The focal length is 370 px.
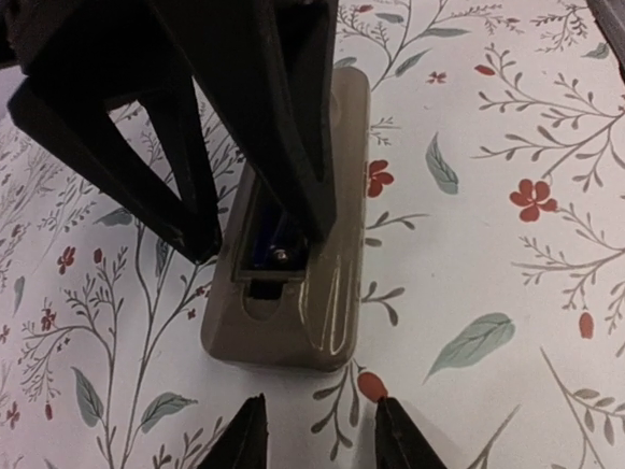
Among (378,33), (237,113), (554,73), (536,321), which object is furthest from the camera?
(378,33)

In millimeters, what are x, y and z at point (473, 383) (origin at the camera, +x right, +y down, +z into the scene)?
(46, 43, 94)

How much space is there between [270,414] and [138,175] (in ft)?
0.27

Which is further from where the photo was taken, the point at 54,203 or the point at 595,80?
the point at 54,203

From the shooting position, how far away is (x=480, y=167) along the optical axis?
12.9cm

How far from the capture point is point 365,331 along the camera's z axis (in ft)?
0.37

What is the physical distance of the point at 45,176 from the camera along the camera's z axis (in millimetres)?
236

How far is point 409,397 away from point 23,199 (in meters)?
0.30

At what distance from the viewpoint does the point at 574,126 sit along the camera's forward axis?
0.410 feet

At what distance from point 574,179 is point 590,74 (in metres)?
0.07

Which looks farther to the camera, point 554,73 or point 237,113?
point 554,73

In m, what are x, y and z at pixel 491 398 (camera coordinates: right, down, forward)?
(0.051, 0.047, 0.090)

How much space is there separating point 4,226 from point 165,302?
20.9 cm

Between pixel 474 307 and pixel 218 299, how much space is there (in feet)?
0.26

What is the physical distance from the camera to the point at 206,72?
62 millimetres

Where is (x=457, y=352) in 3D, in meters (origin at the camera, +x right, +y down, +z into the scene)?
(0.043, 0.035, 0.100)

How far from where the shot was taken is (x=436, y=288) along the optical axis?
112 mm

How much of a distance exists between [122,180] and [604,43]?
0.24 m

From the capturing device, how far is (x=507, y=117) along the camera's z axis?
0.14 m

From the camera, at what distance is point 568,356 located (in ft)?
0.29

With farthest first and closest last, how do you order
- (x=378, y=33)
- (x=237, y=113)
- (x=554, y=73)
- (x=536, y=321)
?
(x=378, y=33) > (x=554, y=73) > (x=536, y=321) > (x=237, y=113)

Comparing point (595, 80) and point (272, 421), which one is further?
point (595, 80)

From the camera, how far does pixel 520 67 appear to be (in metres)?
0.15
